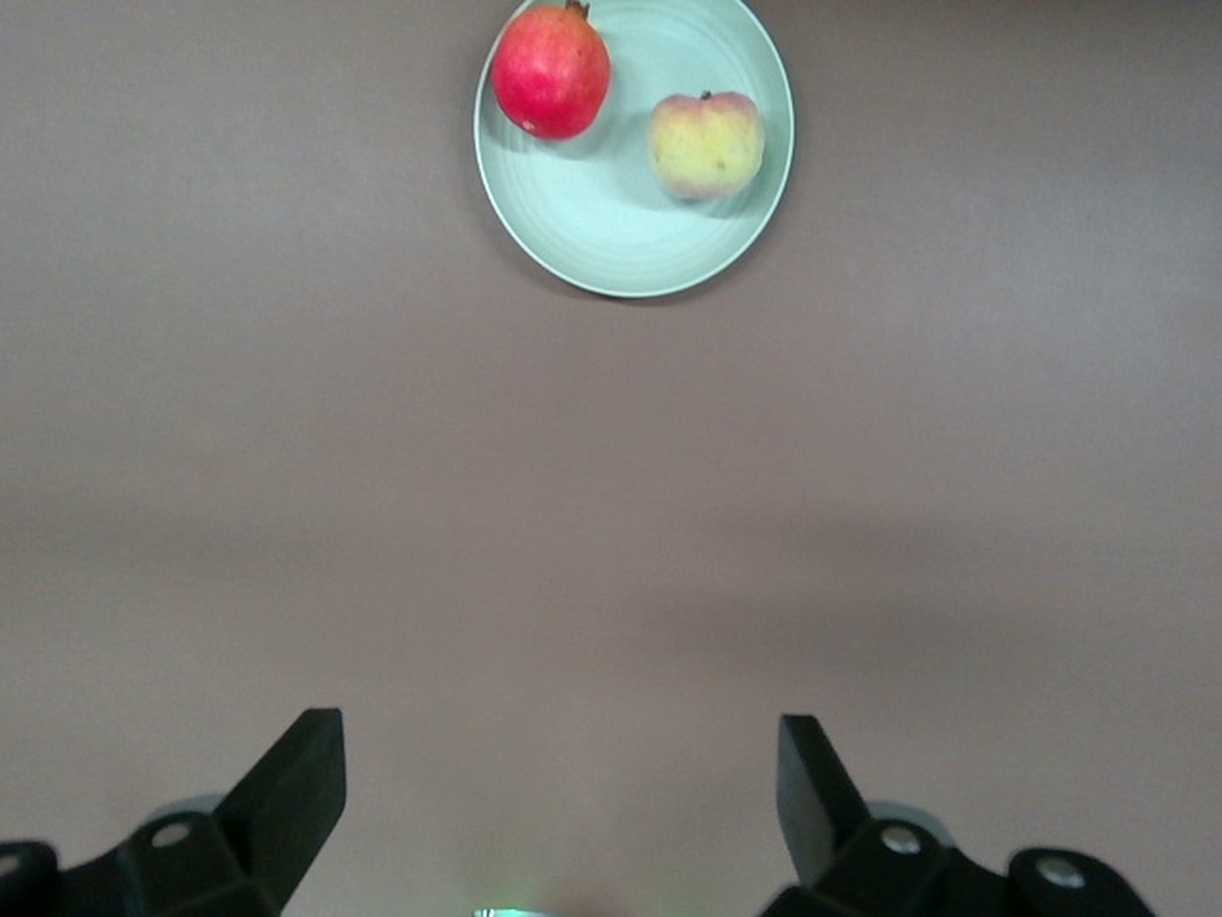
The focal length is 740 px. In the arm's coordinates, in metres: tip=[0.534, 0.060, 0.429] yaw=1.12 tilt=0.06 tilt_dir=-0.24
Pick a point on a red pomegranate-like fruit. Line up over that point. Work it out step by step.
Red pomegranate-like fruit: at (548, 62)
Going straight down, the gripper lands at: (590, 443)
Gap right in the image ≈ -0.020 m
Gap up in the image ≈ 0.256 m
Image right, in the arm's axes = (cos(yaw), sin(yaw)) = (cos(1.12), sin(1.12)) = (0.436, 0.900)
Image up, in the arm's axes = (-sin(yaw), cos(yaw)) = (-0.900, 0.436)
Move = gap right × image right + gap up × image up = -0.020 × (0.436, 0.900) + 0.256 × (-0.900, 0.436) = (-0.239, 0.094) m
Target = tip + move = (0.534, 0.060) + (-0.239, 0.094) = (0.295, 0.154) m
Distance to move = √((-0.239)² + 0.094²) = 0.257 m
Lined up before moving (within 0.02 m)? 0.257 ≥ 0.02, so no
